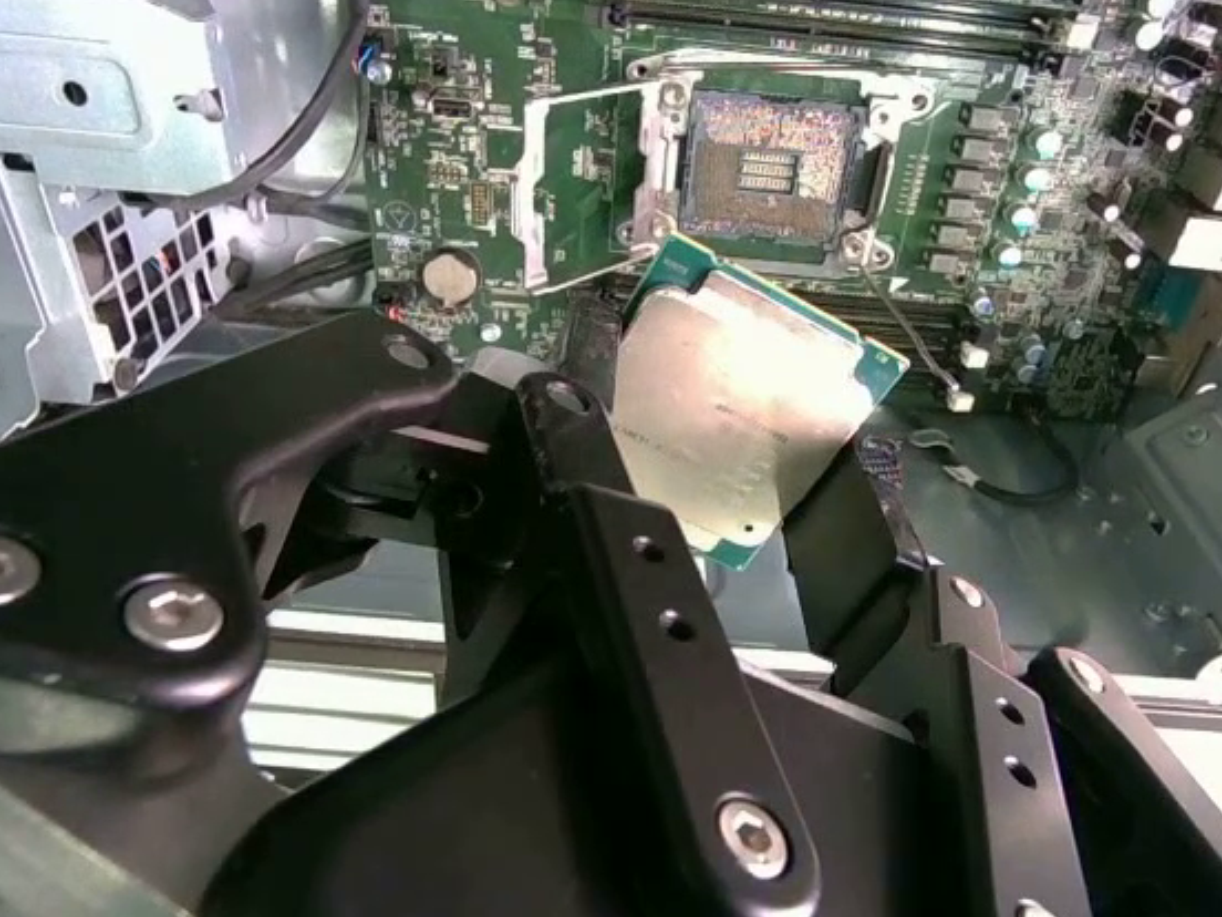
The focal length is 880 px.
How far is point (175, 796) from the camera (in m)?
0.062
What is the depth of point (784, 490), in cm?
15.3
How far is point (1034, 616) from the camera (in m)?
0.275
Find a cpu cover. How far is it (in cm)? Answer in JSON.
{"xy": [583, 187], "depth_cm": 31.4}
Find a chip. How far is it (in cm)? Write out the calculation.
Location: (740, 399)
Opposite edges: (617, 349), (824, 468)
Size in pixels = √((824 - 617)² + (468 - 349)²) = 239 px
Actual size ≈ 4.1 cm
Distance = focal length · actual size / size in pixels = 880 · 4.1 / 239 = 15.1 cm
